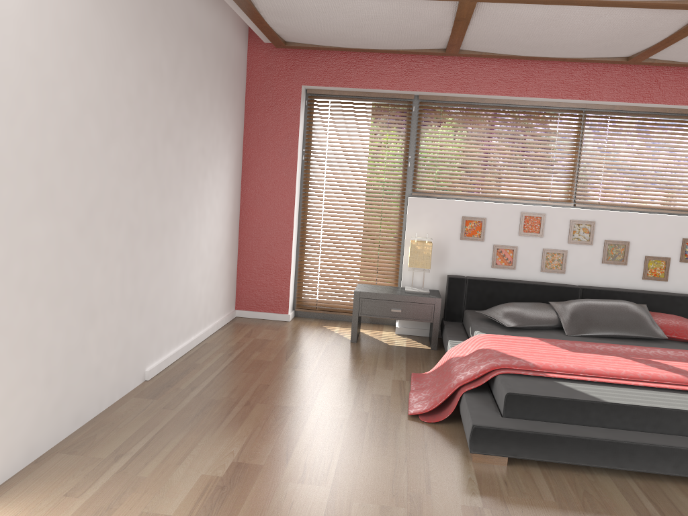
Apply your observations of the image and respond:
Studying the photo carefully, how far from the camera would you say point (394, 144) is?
213 inches

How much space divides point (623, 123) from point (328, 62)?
8.61ft

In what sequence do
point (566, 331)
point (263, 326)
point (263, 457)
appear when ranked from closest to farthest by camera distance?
1. point (263, 457)
2. point (566, 331)
3. point (263, 326)

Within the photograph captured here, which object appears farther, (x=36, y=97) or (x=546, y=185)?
(x=546, y=185)

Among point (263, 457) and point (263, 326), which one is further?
point (263, 326)

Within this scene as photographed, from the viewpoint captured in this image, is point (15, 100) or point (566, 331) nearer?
point (15, 100)

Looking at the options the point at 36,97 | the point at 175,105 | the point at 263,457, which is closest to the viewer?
the point at 36,97

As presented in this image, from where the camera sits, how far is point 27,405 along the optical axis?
2.46m

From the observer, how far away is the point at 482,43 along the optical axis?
4.36m

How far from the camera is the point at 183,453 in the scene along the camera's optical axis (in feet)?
8.83

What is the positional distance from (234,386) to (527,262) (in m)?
2.75

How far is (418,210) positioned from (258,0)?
2.16m

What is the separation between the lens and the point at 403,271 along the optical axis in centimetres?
518

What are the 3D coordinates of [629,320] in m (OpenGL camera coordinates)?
(2.03, -0.45, -4.25)

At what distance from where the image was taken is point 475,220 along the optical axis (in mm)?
5059

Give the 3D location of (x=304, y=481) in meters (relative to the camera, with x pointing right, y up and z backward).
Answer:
(-0.17, -0.94, -2.51)

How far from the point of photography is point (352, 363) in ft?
14.0

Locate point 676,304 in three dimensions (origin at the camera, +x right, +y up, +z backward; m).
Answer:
(2.68, -0.37, -4.79)

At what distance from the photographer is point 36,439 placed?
2.54m

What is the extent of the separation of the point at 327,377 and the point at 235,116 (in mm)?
2407

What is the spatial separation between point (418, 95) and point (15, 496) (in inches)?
169

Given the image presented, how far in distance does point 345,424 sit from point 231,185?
261 centimetres

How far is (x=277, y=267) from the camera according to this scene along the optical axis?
5.40m
